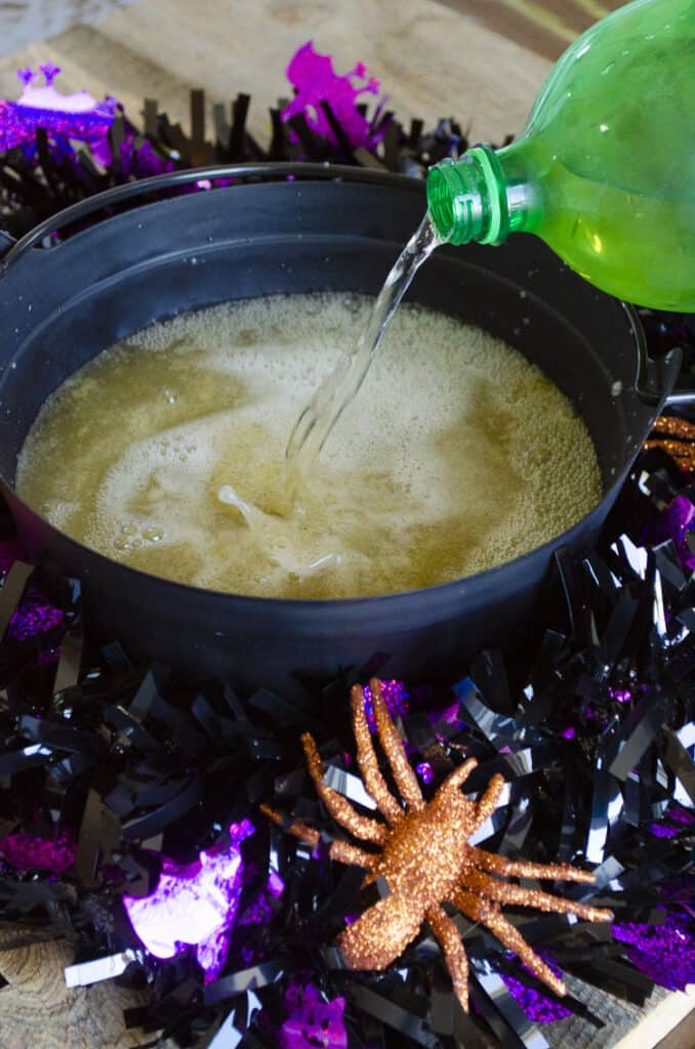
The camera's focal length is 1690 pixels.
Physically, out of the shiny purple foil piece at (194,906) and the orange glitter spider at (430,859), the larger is the orange glitter spider.
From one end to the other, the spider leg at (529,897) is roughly 4.8cm.
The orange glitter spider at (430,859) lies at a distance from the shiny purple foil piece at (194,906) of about 7.4cm.
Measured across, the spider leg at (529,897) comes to 0.5cm.
